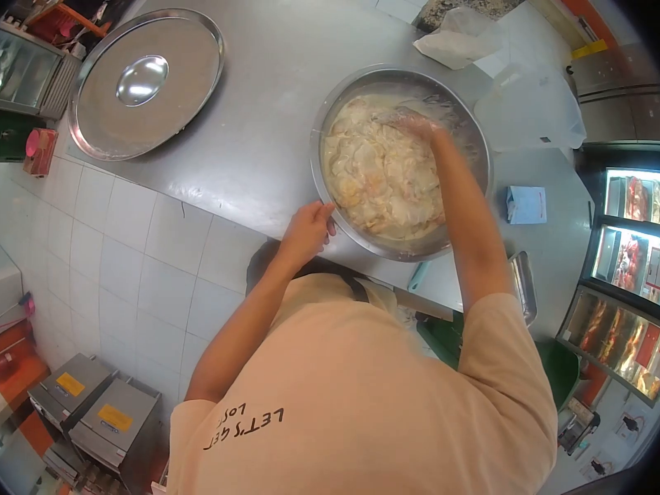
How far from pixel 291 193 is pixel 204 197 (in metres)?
0.20

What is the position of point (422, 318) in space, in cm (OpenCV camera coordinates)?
(61.1, 45.9, 153.2)

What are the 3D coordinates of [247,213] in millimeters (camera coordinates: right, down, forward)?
(-176, -74, 523)

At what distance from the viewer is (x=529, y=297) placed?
2.069ft

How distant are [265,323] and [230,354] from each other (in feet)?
0.23

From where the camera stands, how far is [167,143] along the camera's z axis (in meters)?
0.46

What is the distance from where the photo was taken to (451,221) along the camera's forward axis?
1.154ft

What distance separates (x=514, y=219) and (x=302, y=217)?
0.60m

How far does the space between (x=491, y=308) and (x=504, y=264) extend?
0.08 m

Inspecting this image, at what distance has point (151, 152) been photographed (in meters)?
0.46

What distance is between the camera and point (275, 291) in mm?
345

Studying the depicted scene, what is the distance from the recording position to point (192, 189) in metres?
0.50

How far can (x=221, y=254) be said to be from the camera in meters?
1.32

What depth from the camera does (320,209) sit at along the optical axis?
0.40m

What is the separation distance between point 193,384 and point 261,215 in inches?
14.26

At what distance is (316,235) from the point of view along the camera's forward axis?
1.240 feet

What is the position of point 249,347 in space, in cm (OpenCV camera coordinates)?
(-11.1, 14.0, 32.1)
